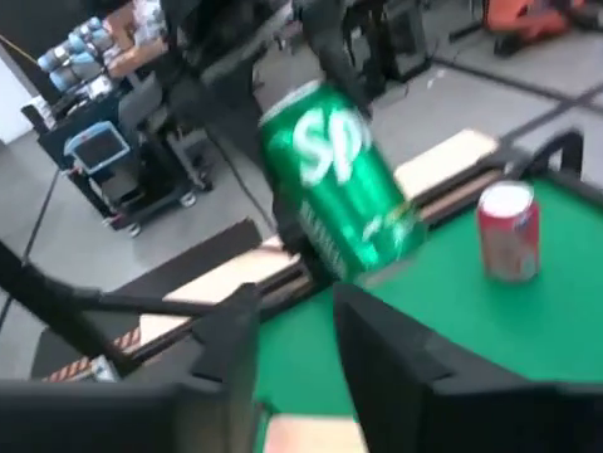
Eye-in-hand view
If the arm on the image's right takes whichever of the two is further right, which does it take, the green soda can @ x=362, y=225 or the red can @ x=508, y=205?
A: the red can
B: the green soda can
A: the red can
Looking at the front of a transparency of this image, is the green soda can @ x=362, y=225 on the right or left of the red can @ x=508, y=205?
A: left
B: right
A: left
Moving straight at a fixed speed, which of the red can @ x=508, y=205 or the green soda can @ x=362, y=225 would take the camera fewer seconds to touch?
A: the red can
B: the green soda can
B: the green soda can
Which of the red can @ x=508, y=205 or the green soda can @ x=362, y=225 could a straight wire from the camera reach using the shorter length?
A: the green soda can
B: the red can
A: the green soda can
